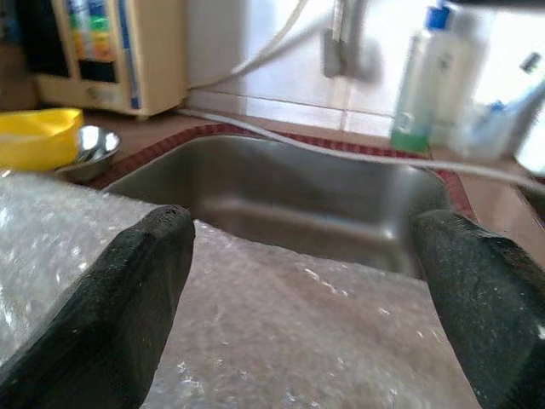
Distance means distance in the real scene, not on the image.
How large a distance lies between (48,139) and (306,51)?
1.392ft

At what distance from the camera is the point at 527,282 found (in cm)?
6.1

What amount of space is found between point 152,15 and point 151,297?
54.6cm

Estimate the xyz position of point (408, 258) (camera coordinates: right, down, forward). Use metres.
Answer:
(0.211, 0.092, 0.511)

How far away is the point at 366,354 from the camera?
0.17 metres

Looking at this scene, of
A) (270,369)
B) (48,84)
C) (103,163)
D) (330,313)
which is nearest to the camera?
(270,369)

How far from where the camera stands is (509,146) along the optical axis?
0.52 m

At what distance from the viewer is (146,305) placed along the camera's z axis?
0.07 meters

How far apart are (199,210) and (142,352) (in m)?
0.54

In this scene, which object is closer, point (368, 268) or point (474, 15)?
point (368, 268)

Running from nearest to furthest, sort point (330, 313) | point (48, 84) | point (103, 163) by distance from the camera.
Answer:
point (330, 313), point (103, 163), point (48, 84)

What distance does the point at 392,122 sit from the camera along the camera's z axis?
0.55 metres

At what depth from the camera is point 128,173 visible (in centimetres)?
43.3

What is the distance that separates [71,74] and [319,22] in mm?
413

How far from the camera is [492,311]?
66mm

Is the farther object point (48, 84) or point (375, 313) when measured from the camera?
point (48, 84)

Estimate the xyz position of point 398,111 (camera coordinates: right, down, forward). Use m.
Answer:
(0.203, -0.137, 0.530)

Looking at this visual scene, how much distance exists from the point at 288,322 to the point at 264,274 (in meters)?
0.04

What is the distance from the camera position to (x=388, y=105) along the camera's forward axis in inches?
22.78

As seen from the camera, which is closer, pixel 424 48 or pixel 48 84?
pixel 424 48

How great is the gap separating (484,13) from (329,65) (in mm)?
233

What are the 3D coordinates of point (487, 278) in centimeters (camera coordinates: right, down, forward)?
(4.4, 1.6, 6.8)

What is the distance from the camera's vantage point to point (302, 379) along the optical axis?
6.14 inches
